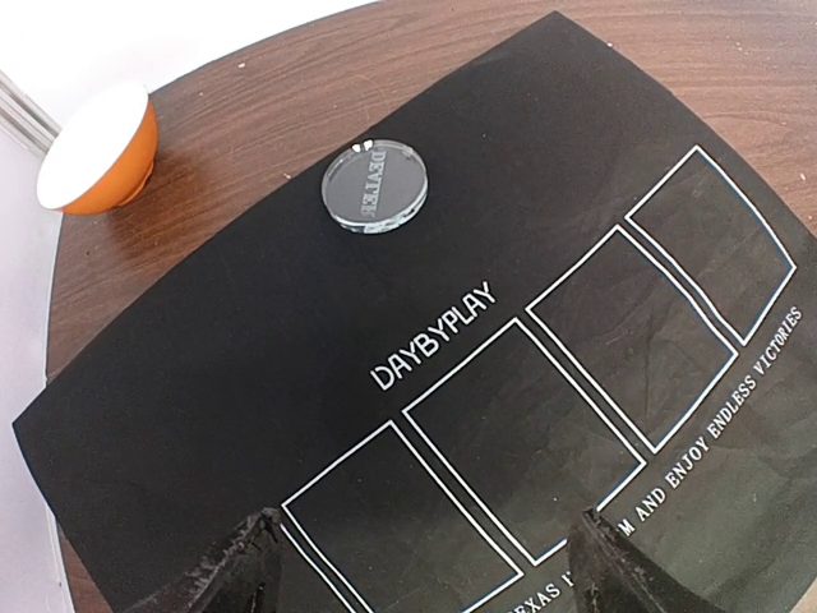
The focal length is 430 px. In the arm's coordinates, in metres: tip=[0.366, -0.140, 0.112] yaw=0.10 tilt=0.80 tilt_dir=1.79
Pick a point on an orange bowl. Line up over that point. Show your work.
Orange bowl: pixel (97, 165)
Where the gripper would land: (452, 507)
Error right in the picture ~ -0.229 m
Error up in the picture ~ 0.194 m
Picture right, in the arm's axes = (cos(yaw), sin(yaw)) = (cos(0.10), sin(0.10)) = (0.995, 0.100)
Picture up, in the arm's axes = (-sin(yaw), cos(yaw)) = (-0.100, 0.995)
Move = error right * picture right + error up * picture up = -0.229 * (0.995, 0.100) + 0.194 * (-0.100, 0.995) = (-0.247, 0.170) m
Goal = tip + move = (0.366, -0.140) + (-0.247, 0.170) = (0.119, 0.030) m
Distance to move = sqrt((-0.247)**2 + 0.170**2) = 0.300 m
Lined up before moving (within 0.02 m)? 0.300 >= 0.02, so no
